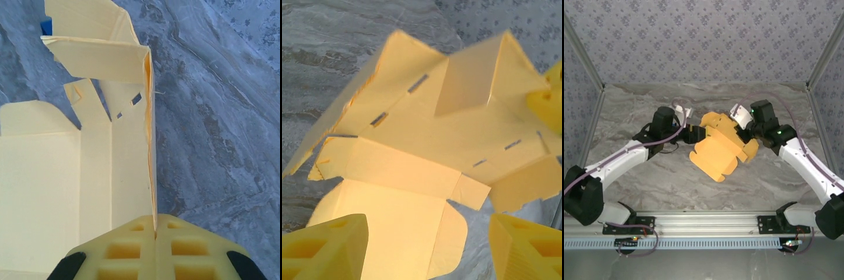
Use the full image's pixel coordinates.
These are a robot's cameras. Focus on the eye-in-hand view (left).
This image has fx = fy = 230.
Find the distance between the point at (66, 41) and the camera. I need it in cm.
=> 9
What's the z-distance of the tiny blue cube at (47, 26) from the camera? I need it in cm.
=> 34
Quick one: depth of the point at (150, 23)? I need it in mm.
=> 422
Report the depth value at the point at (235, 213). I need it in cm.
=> 33
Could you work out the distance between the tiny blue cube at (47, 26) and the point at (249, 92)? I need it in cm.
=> 36
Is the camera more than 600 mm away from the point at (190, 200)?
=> no
